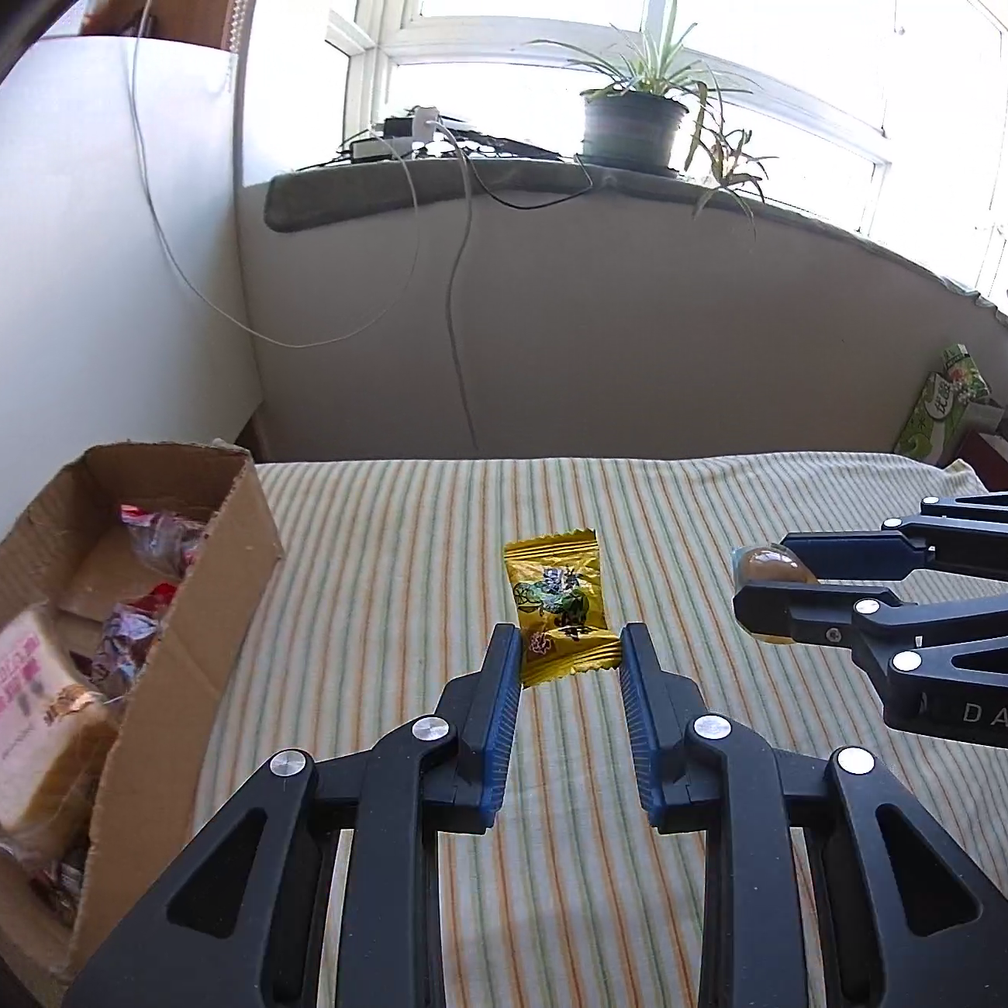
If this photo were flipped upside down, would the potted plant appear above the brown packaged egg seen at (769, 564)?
no
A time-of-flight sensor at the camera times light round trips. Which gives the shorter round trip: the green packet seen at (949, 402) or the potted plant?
the potted plant
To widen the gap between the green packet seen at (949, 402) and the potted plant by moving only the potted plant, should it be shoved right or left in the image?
left
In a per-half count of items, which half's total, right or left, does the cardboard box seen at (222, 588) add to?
left
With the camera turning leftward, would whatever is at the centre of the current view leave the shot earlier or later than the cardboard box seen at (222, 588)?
earlier
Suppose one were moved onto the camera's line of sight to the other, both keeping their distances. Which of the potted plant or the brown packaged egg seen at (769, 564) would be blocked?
the potted plant
